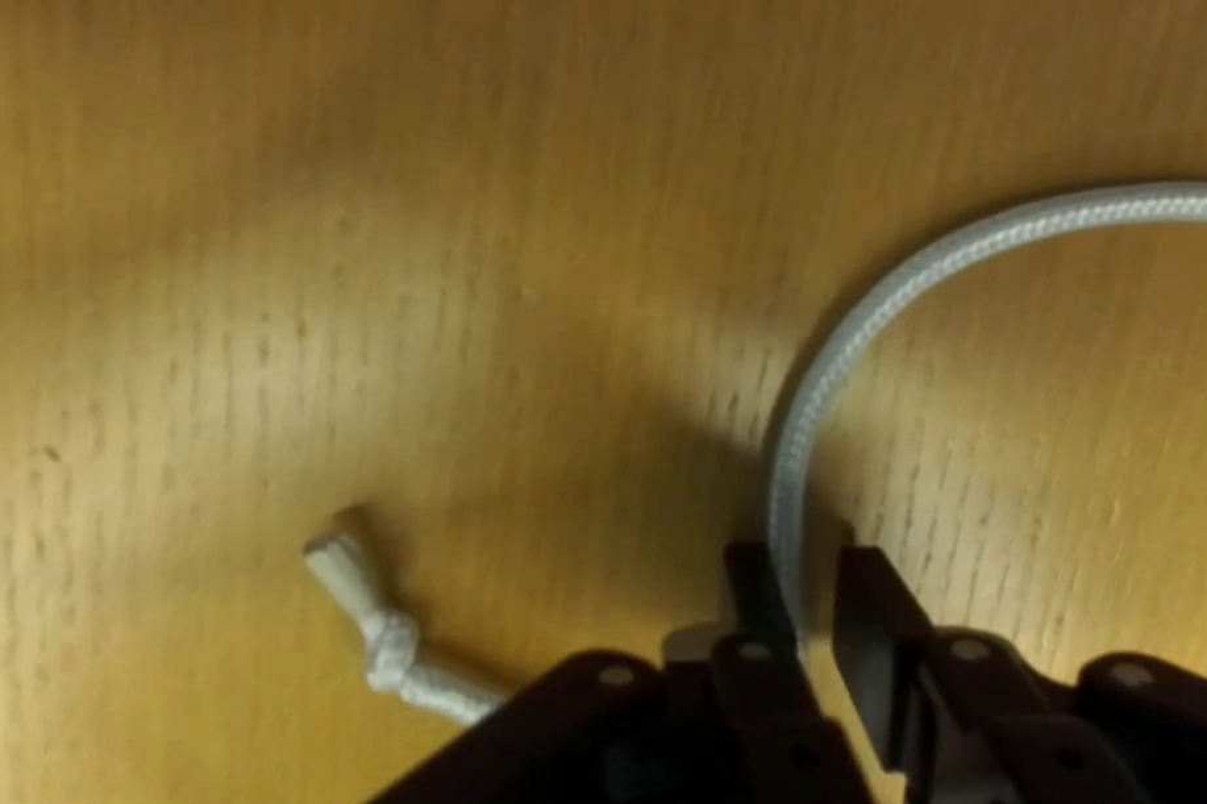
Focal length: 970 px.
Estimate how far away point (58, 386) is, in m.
0.144
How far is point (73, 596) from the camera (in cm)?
15.4
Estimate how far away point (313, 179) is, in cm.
14.0
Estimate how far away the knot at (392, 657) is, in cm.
16.4
